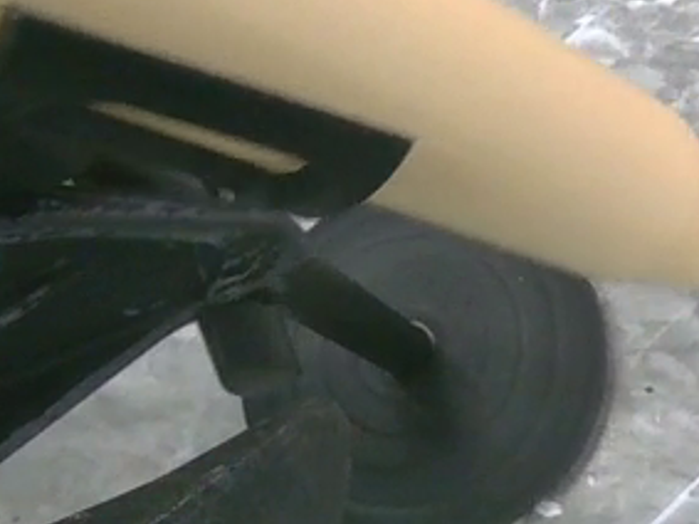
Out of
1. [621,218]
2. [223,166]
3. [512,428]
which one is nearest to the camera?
[223,166]

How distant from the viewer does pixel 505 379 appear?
327mm

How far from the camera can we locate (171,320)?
7.94 inches

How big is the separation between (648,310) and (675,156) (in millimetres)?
157

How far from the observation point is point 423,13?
0.153 m

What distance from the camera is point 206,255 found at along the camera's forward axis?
19.3cm

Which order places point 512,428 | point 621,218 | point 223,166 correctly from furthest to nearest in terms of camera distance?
1. point 512,428
2. point 621,218
3. point 223,166

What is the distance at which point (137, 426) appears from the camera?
1.233ft

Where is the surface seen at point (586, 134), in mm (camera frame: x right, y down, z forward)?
(38, -21, 171)

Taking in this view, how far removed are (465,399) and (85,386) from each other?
0.490ft

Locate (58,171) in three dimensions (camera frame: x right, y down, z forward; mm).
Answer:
(-39, -12, 165)

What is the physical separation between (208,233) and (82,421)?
21.4 centimetres

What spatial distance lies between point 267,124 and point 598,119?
0.180 feet

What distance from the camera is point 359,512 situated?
0.330m

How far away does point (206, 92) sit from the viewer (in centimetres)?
14.7

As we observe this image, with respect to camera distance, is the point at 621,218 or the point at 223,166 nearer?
the point at 223,166

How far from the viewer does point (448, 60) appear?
0.156 m

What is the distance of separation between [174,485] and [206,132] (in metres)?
0.053

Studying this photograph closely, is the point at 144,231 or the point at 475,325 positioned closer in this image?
the point at 144,231

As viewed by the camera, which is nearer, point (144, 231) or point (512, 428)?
point (144, 231)

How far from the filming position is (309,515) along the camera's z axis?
138 millimetres

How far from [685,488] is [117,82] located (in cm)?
22.5

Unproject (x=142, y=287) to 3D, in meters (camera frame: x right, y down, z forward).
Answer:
(-0.033, 0.005, 0.194)
